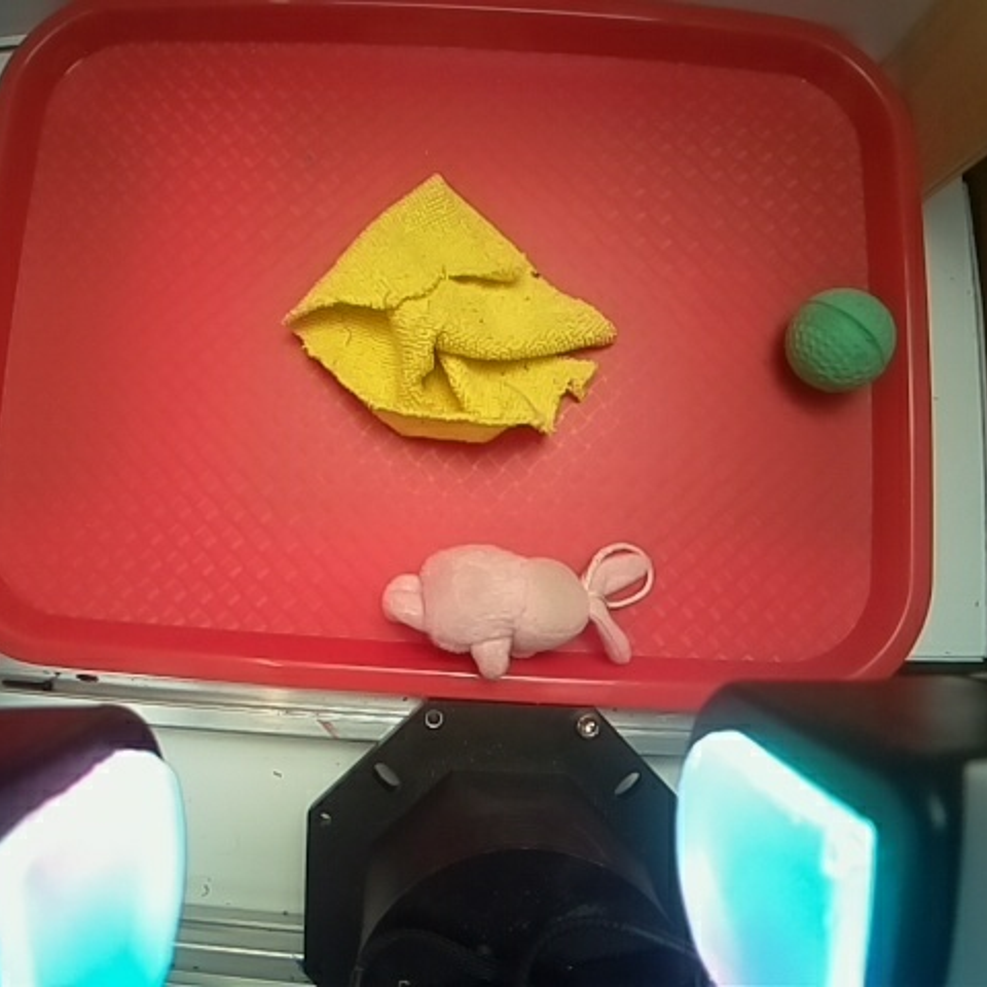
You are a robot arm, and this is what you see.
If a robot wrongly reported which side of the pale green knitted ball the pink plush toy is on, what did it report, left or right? right
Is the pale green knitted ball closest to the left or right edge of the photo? right
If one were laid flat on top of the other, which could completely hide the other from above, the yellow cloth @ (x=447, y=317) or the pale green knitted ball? the yellow cloth
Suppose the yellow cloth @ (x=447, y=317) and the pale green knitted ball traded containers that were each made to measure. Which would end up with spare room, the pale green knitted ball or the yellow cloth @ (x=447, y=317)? the pale green knitted ball
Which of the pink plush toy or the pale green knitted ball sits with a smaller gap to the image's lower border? the pink plush toy
